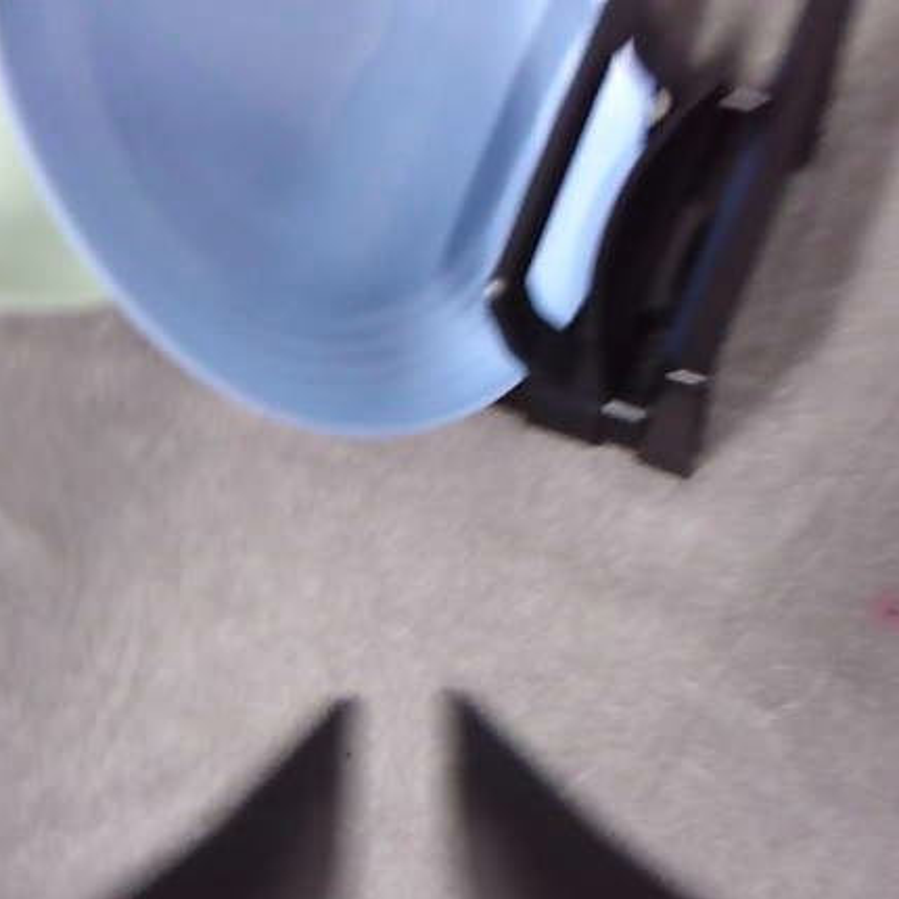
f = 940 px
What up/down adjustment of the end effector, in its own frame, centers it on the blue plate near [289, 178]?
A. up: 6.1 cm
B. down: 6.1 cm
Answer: A
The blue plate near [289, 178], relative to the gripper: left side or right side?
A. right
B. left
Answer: B
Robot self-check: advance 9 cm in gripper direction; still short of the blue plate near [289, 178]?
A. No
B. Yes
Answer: B
